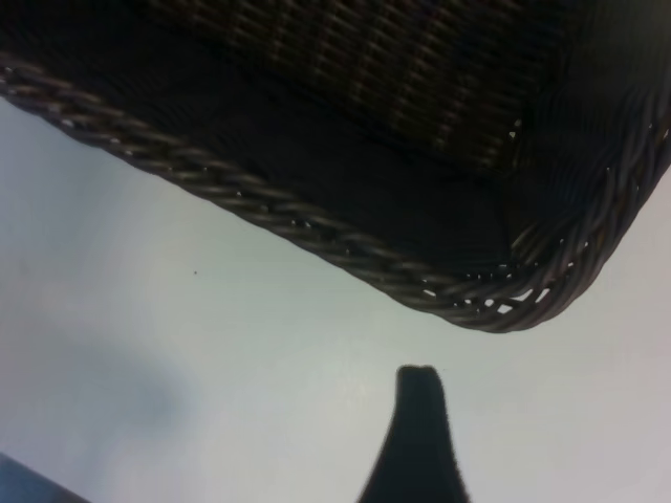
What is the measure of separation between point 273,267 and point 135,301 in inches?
3.53

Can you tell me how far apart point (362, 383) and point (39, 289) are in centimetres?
21.1

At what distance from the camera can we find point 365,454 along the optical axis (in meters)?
0.308

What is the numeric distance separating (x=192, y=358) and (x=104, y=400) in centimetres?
6.4

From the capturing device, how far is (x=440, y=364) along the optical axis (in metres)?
0.300

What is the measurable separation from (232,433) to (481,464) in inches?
5.67

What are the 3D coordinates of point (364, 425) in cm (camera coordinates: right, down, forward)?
(1.4, 10.6, 30.8)

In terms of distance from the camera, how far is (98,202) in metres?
0.334

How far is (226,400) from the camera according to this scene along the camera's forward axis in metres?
0.322

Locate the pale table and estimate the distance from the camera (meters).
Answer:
(211,356), 0.324 meters

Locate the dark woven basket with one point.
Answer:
(461, 167)

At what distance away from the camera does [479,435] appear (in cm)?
29.8

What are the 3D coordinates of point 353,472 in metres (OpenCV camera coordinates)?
(0.009, 0.133, 0.310)

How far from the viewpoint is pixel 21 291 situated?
0.344 m

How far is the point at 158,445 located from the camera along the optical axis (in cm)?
33.0

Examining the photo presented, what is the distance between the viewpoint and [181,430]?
1.074ft
